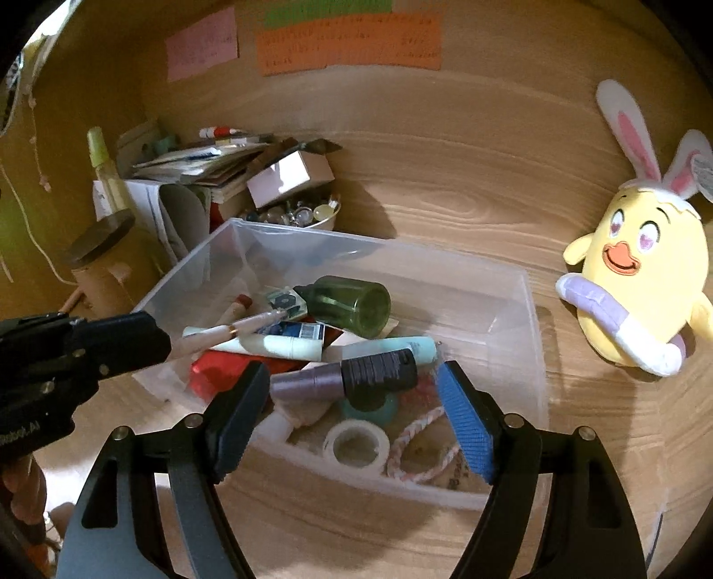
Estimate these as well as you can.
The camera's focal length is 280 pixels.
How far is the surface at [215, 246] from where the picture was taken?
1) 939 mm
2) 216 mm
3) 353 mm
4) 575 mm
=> 2
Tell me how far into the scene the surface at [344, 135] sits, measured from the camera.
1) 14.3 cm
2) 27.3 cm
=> 2
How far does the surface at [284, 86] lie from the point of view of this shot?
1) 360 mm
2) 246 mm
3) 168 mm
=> 2
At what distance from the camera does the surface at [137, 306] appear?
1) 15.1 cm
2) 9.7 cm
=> 1
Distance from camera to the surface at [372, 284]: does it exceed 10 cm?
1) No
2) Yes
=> 2
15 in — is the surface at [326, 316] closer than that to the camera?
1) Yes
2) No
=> 1
